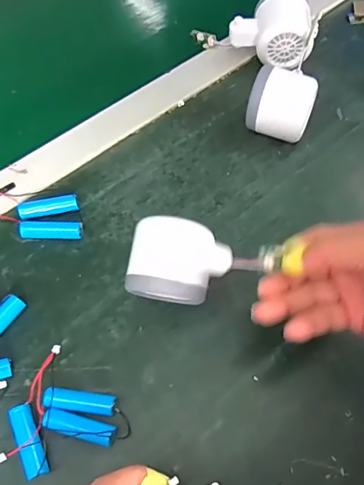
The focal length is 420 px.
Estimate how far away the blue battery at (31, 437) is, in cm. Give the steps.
Edge pixels: (17, 406), (39, 476)
True span ≈ 5.2 cm
Span in pixels = √((39 - 17)² + (476 - 406)²) = 73 px
Distance = focal length × true span / span in pixels = 420 × 5.2 / 73 = 29.9 cm
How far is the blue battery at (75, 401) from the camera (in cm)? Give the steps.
Edge pixels: (43, 396), (114, 406)
True span ≈ 5.3 cm
Span in pixels = √((114 - 43)² + (406 - 396)²) = 72 px
Distance = focal length × true span / span in pixels = 420 × 5.3 / 72 = 30.9 cm
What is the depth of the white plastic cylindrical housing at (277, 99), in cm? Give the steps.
Edge pixels: (298, 69), (276, 139)
True span ≈ 6.9 cm
Span in pixels = √((298 - 276)² + (139 - 69)²) = 73 px
Distance = focal length × true span / span in pixels = 420 × 6.9 / 73 = 39.7 cm
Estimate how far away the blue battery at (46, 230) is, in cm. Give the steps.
Edge pixels: (18, 229), (82, 230)
True span ≈ 5.5 cm
Span in pixels = √((82 - 18)² + (230 - 229)²) = 64 px
Distance = focal length × true span / span in pixels = 420 × 5.5 / 64 = 36.1 cm
